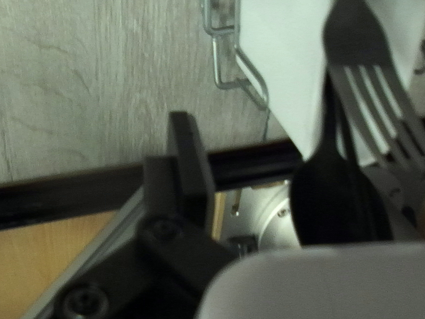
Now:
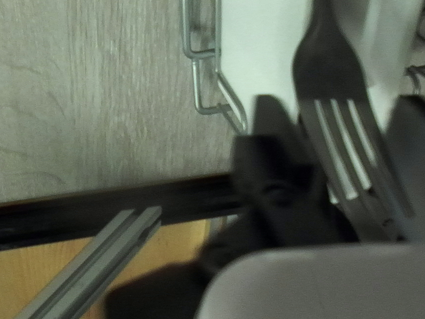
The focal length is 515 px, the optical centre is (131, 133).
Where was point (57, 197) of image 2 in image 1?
[80, 173]
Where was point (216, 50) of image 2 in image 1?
[235, 27]
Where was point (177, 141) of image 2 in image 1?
[195, 116]
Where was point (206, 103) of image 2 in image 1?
[224, 78]
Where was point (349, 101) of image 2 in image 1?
[376, 67]
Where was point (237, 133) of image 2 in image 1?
[257, 106]
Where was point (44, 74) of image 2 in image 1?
[71, 53]
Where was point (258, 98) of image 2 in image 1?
moved
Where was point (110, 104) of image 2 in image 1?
[132, 81]
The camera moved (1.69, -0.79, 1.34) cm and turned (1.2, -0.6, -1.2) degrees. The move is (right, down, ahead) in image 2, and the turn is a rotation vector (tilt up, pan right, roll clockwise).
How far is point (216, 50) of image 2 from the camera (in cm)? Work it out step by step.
Same point in image 1: (235, 27)
Lens distortion: small
With the camera's turn undone = (235, 27) rotated by (-1.2, 0.6, 1.2) degrees = (242, 40)
Disparity in x = 242 - 216 = 26 px
Pixels from centre = 242 - 131 = 111 px
Depth = (focal length * move right - pixels from centre * move ahead) / disparity = (515 * 1.69 - 111 * 1.34) / 26 = (870.35 - 148.74) / 26 = 721.61 / 26 = 27.8 cm
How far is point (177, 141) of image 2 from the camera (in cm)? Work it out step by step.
Same point in image 1: (195, 116)
Lens distortion: small
With the camera's turn undone = (195, 116) rotated by (-1.2, 0.6, 1.2) degrees = (201, 128)
Disparity in x = 201 - 177 = 24 px
Pixels from centre = 201 - 131 = 70 px
Depth = (focal length * move right - pixels from centre * move ahead) / disparity = (515 * 1.69 - 70 * 1.34) / 24 = (870.35 - 93.8) / 24 = 776.55 / 24 = 32.4 cm
